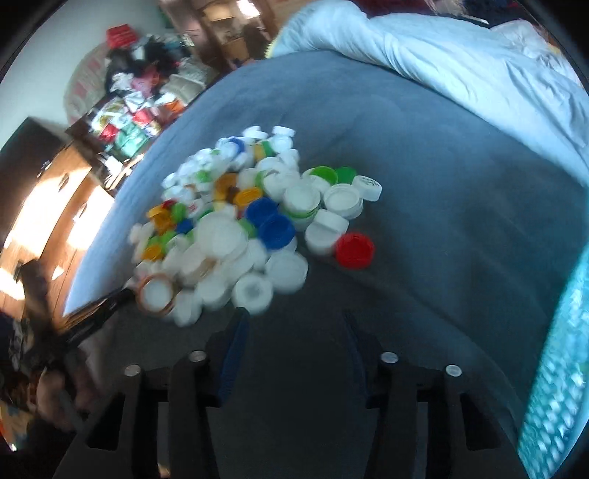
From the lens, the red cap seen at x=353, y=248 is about 17.5 cm away.
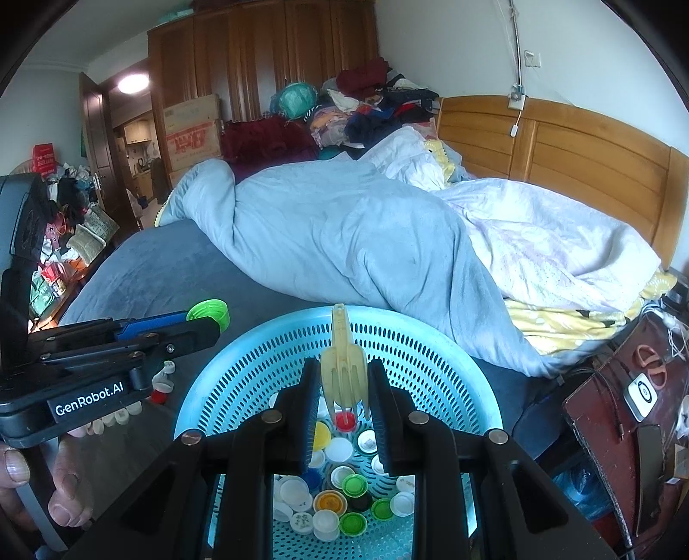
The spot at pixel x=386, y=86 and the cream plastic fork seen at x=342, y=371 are 190.5 cm apart.
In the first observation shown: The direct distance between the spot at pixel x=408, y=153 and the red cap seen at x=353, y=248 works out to 16.3 cm.
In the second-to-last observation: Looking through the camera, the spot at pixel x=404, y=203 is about 19.5 cm away.
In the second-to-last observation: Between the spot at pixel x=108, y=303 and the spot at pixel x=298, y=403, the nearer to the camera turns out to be the spot at pixel x=298, y=403.
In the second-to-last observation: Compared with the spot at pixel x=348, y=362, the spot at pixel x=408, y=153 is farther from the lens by 9.1 cm.
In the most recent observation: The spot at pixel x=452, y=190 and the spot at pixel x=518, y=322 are 56.2 cm apart.
